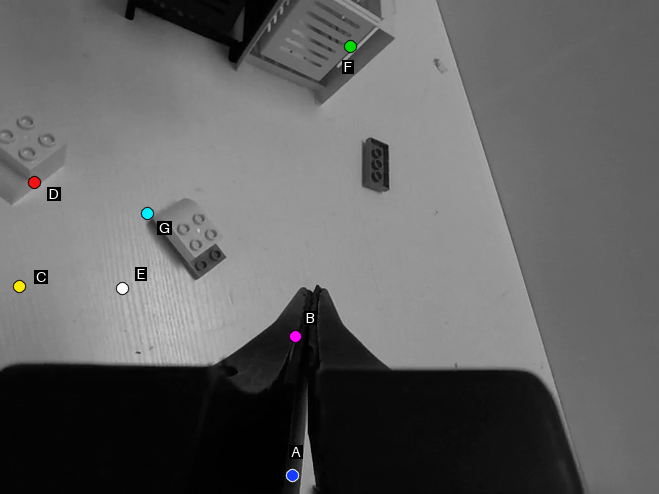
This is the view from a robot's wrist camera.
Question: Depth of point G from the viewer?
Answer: 34.1 centimeters

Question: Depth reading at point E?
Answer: 31.7 centimeters

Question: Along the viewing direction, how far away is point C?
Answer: 28.0 centimeters

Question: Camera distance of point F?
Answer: 40.2 centimeters

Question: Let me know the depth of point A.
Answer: 8.2 centimeters

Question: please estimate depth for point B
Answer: 9.8 centimeters

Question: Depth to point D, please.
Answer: 29.2 centimeters

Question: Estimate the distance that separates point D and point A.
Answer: 31.1 centimeters

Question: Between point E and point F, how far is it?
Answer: 31.1 centimeters

